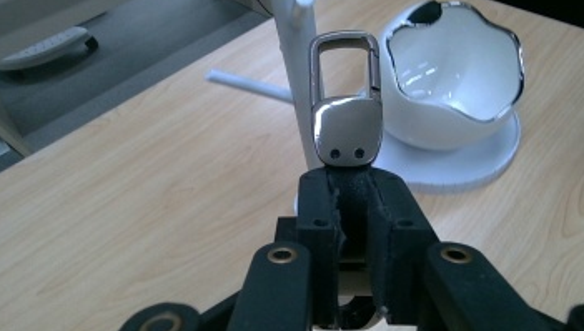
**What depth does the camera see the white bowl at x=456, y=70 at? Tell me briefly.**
From the viewpoint of this photo, the white bowl at x=456, y=70 is 0.353m away.

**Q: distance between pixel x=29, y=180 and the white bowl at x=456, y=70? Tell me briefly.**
From pixel x=29, y=180 to the white bowl at x=456, y=70 it is 0.465m.

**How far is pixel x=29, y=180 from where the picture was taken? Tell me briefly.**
Along the camera's viewing axis, pixel x=29, y=180 is 0.405m out.

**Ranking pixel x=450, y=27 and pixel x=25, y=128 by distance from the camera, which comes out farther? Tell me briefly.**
Comparing pixel x=25, y=128 and pixel x=450, y=27, the more distant object is pixel x=25, y=128.

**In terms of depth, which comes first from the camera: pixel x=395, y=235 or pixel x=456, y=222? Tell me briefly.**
Comparing pixel x=395, y=235 with pixel x=456, y=222, the nearer to the camera is pixel x=395, y=235.

